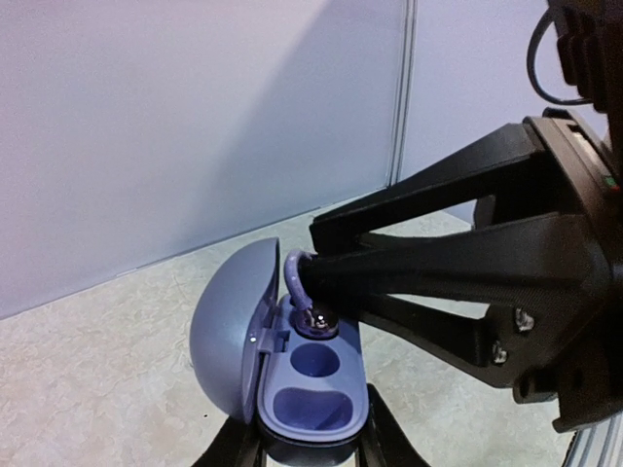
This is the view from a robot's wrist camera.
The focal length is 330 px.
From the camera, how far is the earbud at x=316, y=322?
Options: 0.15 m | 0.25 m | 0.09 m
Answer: 0.09 m
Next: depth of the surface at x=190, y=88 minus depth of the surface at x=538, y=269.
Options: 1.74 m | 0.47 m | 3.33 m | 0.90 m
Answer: 0.47 m
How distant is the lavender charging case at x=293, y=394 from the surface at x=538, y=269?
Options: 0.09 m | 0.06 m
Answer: 0.06 m
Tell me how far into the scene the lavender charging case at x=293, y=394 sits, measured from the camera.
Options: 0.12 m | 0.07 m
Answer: 0.07 m
